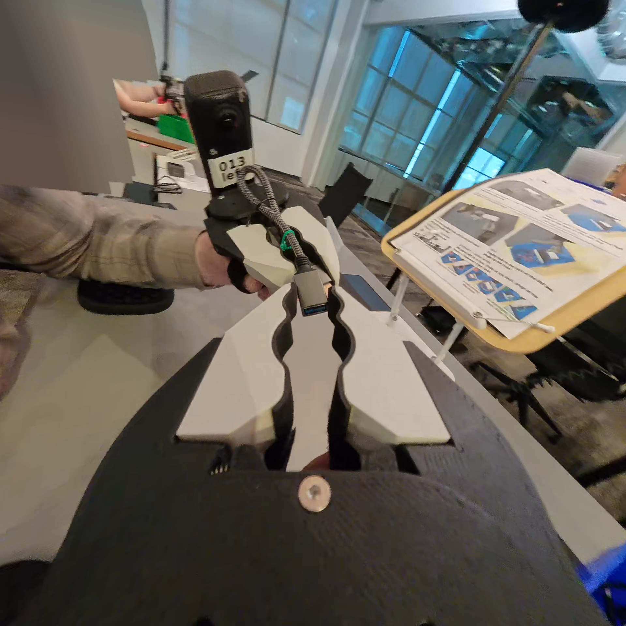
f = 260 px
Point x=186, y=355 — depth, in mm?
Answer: 380
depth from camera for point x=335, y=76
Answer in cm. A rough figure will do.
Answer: 445
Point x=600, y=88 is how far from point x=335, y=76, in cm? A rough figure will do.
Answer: 355
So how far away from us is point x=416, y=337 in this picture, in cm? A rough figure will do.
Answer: 62
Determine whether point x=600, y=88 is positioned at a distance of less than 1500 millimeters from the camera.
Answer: no
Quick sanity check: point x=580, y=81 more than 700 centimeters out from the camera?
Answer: no
